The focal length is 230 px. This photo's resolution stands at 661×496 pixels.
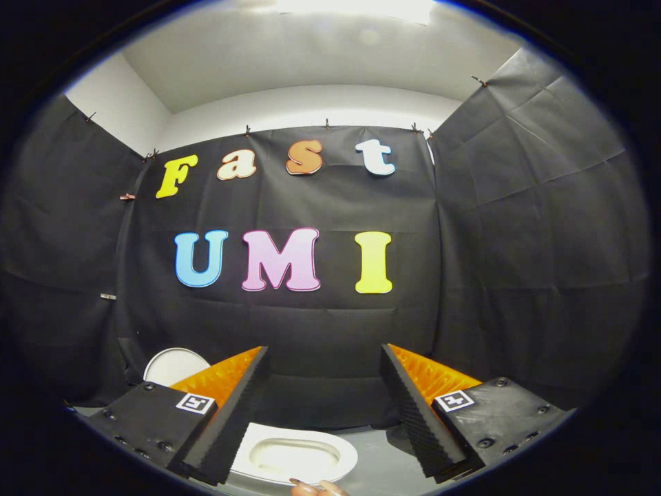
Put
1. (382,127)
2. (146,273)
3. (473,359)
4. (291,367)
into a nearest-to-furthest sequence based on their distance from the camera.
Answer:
(473,359) < (291,367) < (146,273) < (382,127)

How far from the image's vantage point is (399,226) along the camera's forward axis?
38.65 inches

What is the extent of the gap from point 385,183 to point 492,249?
614 millimetres

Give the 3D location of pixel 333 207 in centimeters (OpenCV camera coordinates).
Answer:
(1.4, -21.6, 101.9)

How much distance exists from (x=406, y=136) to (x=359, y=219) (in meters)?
0.711

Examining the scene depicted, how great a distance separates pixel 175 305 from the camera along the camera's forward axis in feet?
2.904

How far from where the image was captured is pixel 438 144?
987 millimetres

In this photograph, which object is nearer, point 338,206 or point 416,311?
point 416,311

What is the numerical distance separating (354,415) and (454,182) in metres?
1.318

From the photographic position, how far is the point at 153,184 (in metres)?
1.091

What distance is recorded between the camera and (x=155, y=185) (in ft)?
3.574

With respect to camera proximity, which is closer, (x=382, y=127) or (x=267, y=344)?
(x=267, y=344)

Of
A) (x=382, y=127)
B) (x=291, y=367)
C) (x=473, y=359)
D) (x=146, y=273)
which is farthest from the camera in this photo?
(x=382, y=127)

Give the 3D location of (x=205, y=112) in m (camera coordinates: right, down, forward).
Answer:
(-1.043, -1.334, 1.350)

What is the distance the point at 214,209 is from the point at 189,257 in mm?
306

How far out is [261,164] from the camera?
1.099 meters

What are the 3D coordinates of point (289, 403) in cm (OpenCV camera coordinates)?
(-18.4, 80.3, 77.7)

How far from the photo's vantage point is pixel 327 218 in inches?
39.43

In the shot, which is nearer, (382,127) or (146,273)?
(146,273)

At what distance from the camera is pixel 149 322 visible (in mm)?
857

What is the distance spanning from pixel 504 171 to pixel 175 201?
1.592 metres

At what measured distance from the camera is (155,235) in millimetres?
987

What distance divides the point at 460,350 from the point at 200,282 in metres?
1.180
